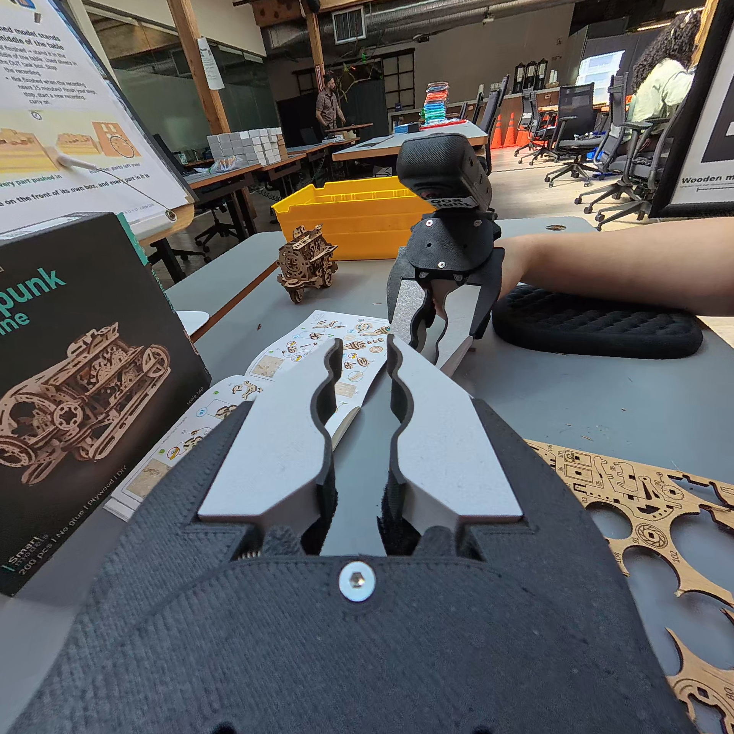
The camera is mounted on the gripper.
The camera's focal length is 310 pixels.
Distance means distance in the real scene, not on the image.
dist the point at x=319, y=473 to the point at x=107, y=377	0.234 meters
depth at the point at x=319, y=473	0.072 meters
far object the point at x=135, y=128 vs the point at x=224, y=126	the point at x=224, y=126
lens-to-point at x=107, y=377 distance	0.224 meters
